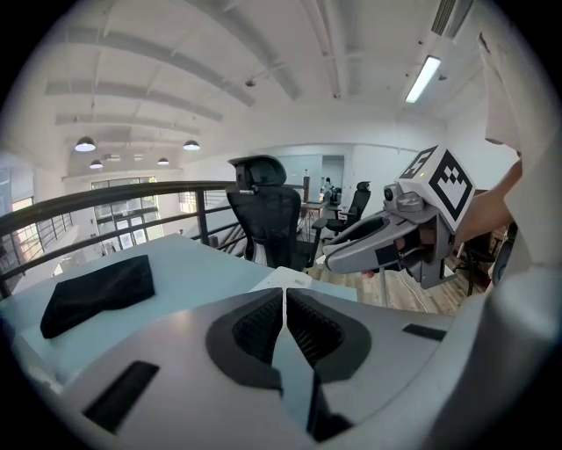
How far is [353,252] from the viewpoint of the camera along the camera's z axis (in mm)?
128

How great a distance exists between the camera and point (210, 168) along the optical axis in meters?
4.928

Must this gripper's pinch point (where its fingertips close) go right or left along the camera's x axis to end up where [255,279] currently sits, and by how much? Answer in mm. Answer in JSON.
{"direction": "left", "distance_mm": 74}

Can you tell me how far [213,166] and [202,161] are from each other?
905 millimetres

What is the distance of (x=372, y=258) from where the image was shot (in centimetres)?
12.0

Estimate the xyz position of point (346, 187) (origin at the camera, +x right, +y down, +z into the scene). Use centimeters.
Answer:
(212.3, -116.0, 407.3)

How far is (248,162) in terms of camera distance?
586 mm

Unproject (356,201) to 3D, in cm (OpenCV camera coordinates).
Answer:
(120.5, -33.8, 196.5)

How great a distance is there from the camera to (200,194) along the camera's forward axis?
0.878 metres

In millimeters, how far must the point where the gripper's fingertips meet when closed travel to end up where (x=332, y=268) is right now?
63

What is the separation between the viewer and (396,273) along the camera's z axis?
142.0 centimetres

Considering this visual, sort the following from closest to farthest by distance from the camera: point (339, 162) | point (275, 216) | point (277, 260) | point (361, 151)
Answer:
point (275, 216), point (277, 260), point (361, 151), point (339, 162)

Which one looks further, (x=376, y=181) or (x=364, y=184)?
(x=376, y=181)

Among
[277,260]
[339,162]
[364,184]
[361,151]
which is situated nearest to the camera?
[277,260]

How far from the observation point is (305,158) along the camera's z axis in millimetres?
4692

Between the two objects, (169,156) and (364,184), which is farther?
(169,156)

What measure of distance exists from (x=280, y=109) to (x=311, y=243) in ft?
13.518

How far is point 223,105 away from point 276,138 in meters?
2.154

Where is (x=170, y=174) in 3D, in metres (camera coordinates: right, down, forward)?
(-4.999, -2.158, 4.710)

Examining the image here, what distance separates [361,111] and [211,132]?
540.5 centimetres

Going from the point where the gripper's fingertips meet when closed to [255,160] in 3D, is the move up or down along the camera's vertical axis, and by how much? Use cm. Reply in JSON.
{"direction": "up", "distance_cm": 34.3}

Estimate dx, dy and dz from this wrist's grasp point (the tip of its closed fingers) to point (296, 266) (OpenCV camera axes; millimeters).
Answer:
(88, 252, 775)

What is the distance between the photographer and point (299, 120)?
10.303ft

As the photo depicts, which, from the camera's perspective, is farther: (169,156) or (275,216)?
(169,156)

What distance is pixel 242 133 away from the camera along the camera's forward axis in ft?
12.953

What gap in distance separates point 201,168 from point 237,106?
3120 mm

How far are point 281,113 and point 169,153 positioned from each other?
507.1 cm
